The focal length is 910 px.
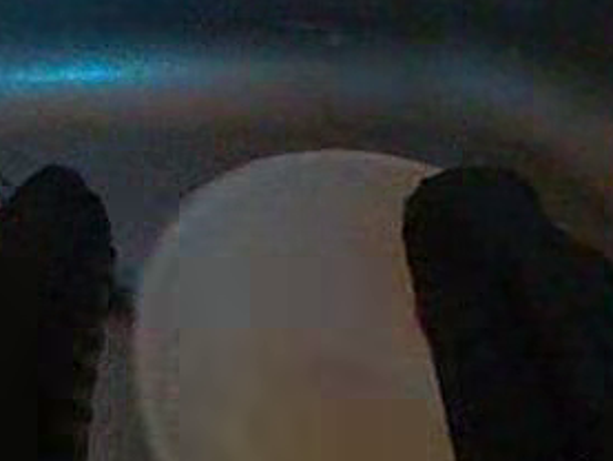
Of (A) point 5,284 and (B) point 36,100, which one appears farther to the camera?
(B) point 36,100

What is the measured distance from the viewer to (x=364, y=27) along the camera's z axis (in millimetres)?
379

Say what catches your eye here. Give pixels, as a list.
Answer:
- plate (324,397)

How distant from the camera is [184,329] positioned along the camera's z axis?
242mm

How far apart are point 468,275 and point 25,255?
4.2 centimetres

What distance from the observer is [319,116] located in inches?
14.87

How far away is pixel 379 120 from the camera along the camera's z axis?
1.266 ft

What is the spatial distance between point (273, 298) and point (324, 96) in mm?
143

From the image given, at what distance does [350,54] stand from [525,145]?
0.278 ft

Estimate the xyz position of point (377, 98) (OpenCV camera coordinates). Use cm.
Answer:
(2.9, -5.7, 38.8)

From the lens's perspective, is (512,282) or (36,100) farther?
(36,100)

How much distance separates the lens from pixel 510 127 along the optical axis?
398 mm

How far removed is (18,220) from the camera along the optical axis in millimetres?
88

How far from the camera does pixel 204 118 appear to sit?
361mm

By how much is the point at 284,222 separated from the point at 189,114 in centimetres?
11.0

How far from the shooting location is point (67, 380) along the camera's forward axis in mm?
74

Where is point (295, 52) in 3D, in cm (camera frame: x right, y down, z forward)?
(-0.5, -7.5, 37.7)
